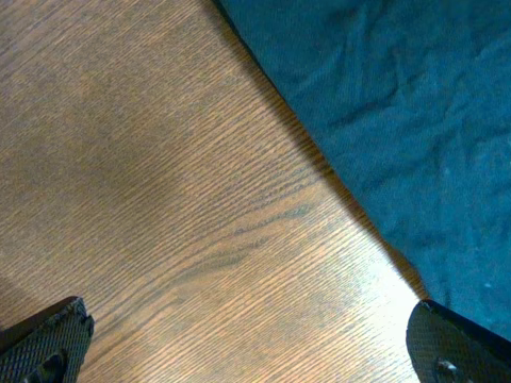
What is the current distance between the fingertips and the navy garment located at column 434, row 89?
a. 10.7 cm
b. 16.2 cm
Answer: b
